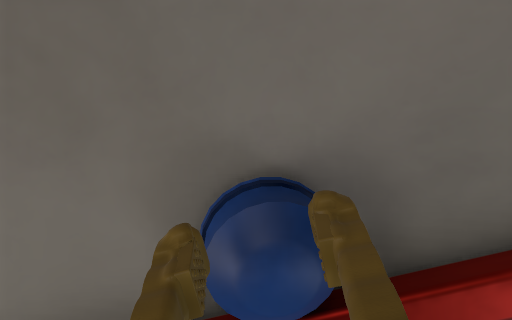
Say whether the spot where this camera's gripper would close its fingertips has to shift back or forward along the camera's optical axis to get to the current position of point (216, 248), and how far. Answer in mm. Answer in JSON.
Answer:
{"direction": "forward", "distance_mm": 22}

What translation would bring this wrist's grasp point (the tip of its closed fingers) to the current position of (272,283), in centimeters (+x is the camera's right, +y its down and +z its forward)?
(0.7, 2.5, 1.8)

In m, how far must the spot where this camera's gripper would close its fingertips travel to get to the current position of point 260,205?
0.023

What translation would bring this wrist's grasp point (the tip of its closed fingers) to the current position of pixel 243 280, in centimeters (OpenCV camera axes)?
(-0.7, 2.3, 1.6)

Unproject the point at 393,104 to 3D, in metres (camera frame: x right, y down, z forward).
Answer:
(0.073, -0.030, 0.216)

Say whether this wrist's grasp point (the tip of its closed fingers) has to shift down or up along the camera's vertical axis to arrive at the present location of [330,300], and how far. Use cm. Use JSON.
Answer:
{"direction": "down", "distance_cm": 4.6}

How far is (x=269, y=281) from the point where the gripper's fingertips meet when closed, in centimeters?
3.0

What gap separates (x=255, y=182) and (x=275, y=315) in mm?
66

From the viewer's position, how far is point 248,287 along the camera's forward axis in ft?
0.616

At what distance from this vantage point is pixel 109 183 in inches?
8.81

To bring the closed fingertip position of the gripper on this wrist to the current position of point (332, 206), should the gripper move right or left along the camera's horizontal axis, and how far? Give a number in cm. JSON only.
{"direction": "right", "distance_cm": 2.8}

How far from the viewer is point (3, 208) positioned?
22.6 centimetres

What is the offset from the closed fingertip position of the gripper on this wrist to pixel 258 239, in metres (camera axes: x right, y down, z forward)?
(0.000, 0.004, 0.014)

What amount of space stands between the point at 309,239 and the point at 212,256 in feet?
0.153

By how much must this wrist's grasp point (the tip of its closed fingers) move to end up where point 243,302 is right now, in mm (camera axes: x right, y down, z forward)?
(-7, 35, 21)

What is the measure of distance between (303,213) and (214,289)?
58mm

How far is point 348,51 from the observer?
21.0cm

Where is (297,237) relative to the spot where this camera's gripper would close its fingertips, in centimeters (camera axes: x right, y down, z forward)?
(1.8, 0.3, 1.6)

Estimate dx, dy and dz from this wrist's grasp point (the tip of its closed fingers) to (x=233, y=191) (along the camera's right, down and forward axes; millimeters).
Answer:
(-13, -16, 41)

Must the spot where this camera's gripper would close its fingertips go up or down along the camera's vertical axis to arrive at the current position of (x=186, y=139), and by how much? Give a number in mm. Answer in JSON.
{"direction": "up", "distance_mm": 43}
